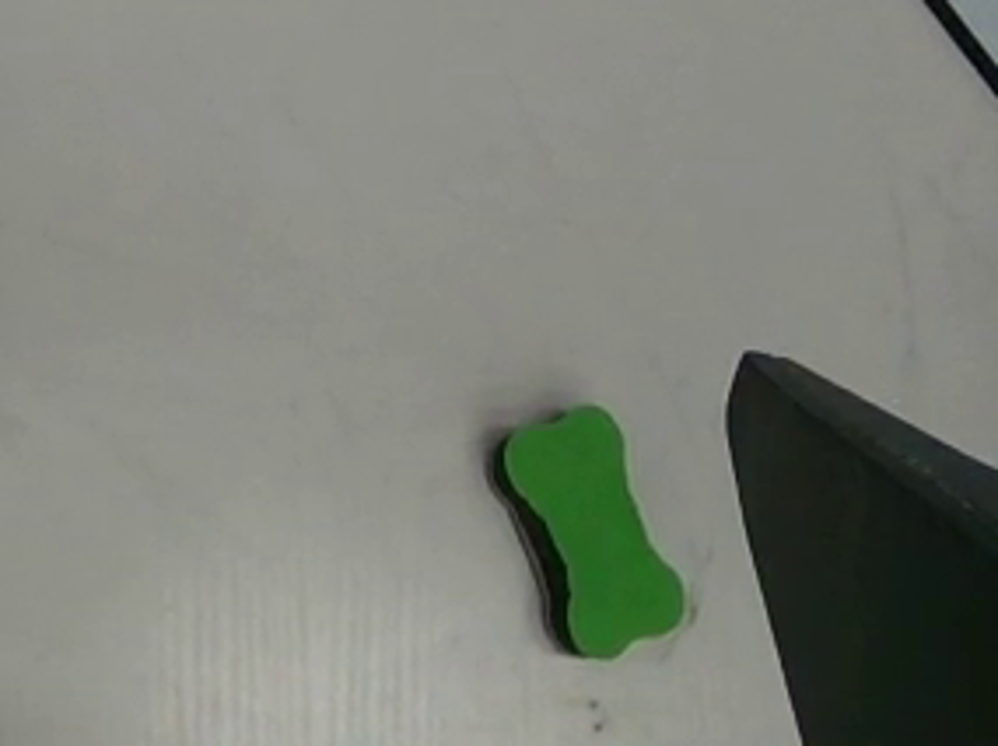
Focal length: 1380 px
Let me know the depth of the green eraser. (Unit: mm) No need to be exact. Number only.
413
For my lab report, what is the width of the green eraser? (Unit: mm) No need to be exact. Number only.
34
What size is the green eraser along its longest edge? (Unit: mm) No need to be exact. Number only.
68
